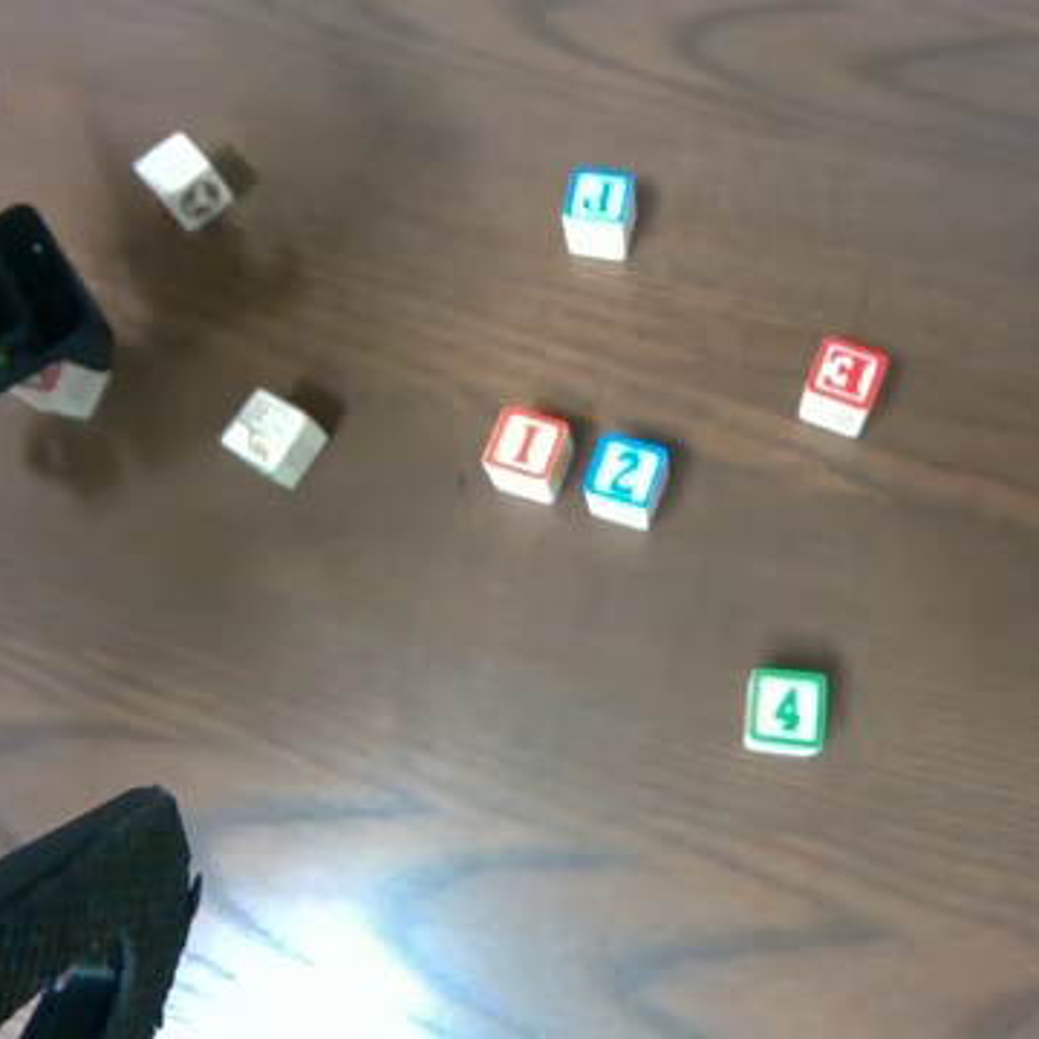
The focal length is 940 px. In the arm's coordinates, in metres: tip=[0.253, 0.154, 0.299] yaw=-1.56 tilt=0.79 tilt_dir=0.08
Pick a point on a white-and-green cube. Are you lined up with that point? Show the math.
White-and-green cube: pixel (789, 694)
Where the gripper would land if lowered straight down: (683, 864)
Offset right in the image: about 0.044 m
Offset up in the image: about 0.064 m
Image right, in the arm's axes = (cos(yaw), sin(yaw)) = (cos(-1.56), sin(-1.56)) = (0.011, -1.000)
Image up, in the arm's axes = (-sin(yaw), cos(yaw)) = (1.000, 0.011)
Move = offset right * image right + offset up * image up = 0.044 * (0.011, -1.000) + 0.064 * (1.000, 0.011) = (0.064, -0.043) m
New position = tip + move = (0.253, 0.154) + (0.064, -0.043) = (0.317, 0.111) m
Length of the move = sqrt(0.064^2 + (-0.043)^2) = 0.077 m
Lined up (within 0.02 m)? 0.077 >= 0.02, so no
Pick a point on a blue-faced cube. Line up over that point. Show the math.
Blue-faced cube: pixel (601, 189)
Where the gripper would land if lowered straight down: (683, 864)
Offset right in the image: about -0.034 m
Offset up in the image: about 0.307 m
Image right, in the arm's axes = (cos(yaw), sin(yaw)) = (cos(-1.56), sin(-1.56)) = (0.011, -1.000)
Image up, in the arm's axes = (-sin(yaw), cos(yaw)) = (1.000, 0.011)
Move = offset right * image right + offset up * image up = -0.034 * (0.011, -1.000) + 0.307 * (1.000, 0.011) = (0.307, 0.037) m
New position = tip + move = (0.253, 0.154) + (0.307, 0.037) = (0.560, 0.191) m
Length of the move = sqrt(0.307^2 + 0.037^2) = 0.309 m
Lined up to begin with (within 0.02 m)? 0.309 >= 0.02, so no
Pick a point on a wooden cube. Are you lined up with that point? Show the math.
Wooden cube: pixel (275, 437)
Where the gripper would land if lowered straight down: (683, 864)
Offset right in the image: about -0.180 m
Offset up in the image: about 0.180 m
Image right, in the arm's axes = (cos(yaw), sin(yaw)) = (cos(-1.56), sin(-1.56)) = (0.011, -1.000)
Image up, in the arm's axes = (-sin(yaw), cos(yaw)) = (1.000, 0.011)
Move = offset right * image right + offset up * image up = -0.180 * (0.011, -1.000) + 0.180 * (1.000, 0.011) = (0.178, 0.182) m
New position = tip + move = (0.253, 0.154) + (0.178, 0.182) = (0.431, 0.336) m
Length of the move = sqrt(0.178^2 + 0.182^2) = 0.255 m
Lined up (within 0.02 m)? 0.255 >= 0.02, so no
